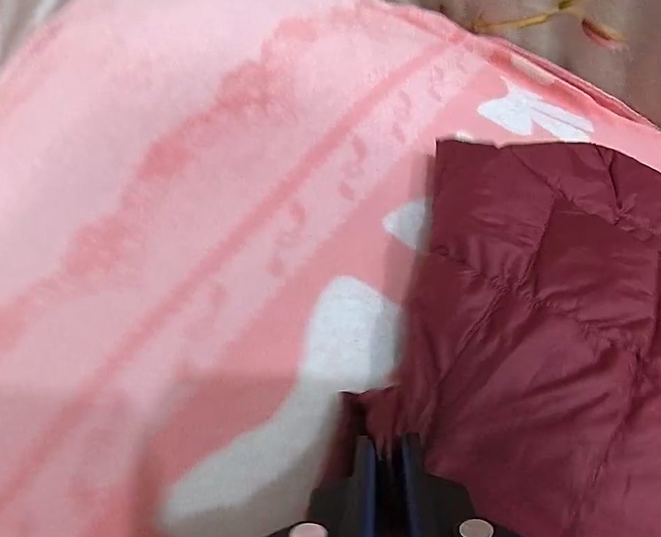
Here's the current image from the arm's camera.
[request] Who's farther from the camera here, pixel (320, 172) or pixel (409, 396)?
[reply] That's pixel (320, 172).
[request] For this image, is pixel (467, 186) less than 100 millimetres away from the camera?
[reply] no
[request] What's the camera's distance to pixel (287, 5)? No need to be exact.
[reply] Depth: 289 millimetres.
[request] How far is pixel (277, 404) from me, looking through this camera? No need to be exact.
[reply] About 154 millimetres.
